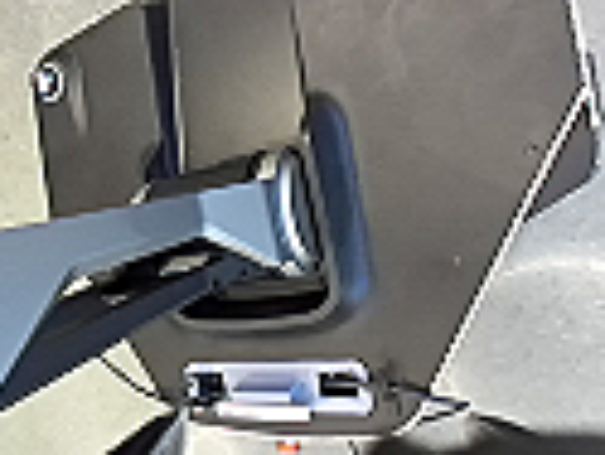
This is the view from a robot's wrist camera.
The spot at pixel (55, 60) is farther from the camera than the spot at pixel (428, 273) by 17.2 cm.
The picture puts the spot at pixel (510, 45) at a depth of 38.0 cm.
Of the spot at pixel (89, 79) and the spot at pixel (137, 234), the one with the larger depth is the spot at pixel (89, 79).
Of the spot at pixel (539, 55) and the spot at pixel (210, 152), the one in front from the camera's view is the spot at pixel (539, 55).
